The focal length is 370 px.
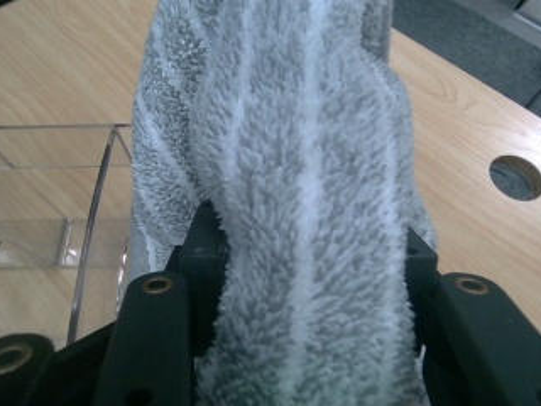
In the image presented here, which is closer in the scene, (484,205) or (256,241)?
(256,241)

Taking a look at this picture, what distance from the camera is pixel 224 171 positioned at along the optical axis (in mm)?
76

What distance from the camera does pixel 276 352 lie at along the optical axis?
6.8 cm

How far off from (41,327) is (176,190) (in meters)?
0.232

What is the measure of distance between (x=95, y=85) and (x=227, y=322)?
37.6 cm

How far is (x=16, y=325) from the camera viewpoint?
0.267 metres

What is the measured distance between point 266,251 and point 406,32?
1505 mm

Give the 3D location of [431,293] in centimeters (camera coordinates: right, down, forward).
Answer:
(3.2, 1.8, 7.4)

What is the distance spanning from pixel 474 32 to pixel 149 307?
163.5 centimetres

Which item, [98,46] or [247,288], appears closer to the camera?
[247,288]

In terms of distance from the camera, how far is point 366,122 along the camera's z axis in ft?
0.250

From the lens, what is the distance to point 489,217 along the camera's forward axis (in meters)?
0.329

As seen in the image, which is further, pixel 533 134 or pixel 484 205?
pixel 533 134

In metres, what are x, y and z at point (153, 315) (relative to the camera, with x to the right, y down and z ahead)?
(-0.020, 0.019, 0.062)

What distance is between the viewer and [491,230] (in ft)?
1.060

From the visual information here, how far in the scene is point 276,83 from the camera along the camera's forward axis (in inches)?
3.02

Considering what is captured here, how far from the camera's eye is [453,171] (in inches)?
13.74
